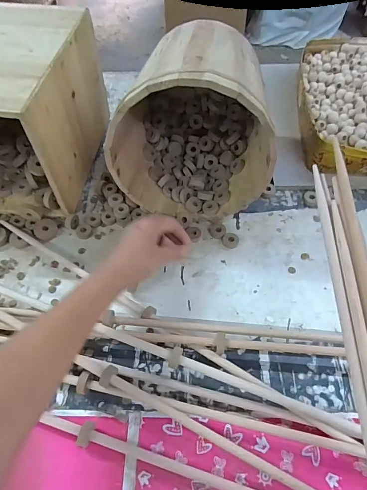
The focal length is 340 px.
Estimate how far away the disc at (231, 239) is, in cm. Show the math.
Edges: (221, 240), (239, 240)
True span ≈ 2.9 cm
Span in the image = 239 - 221 = 18 px
Depth = focal length · true span / span in the image = 340 · 2.9 / 18 = 54.8 cm
